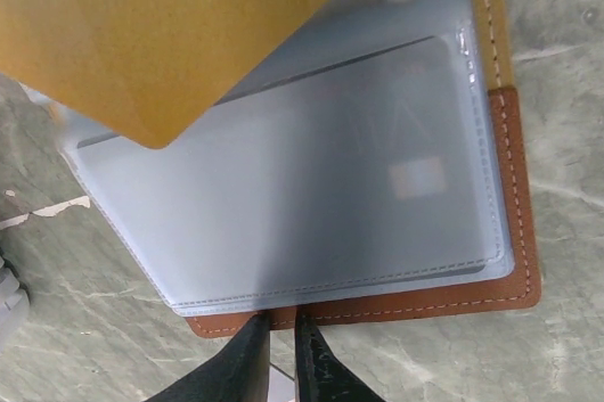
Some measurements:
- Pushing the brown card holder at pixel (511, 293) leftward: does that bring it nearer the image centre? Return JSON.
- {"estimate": "yes"}
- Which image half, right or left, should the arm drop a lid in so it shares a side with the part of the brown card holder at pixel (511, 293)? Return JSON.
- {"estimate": "right"}
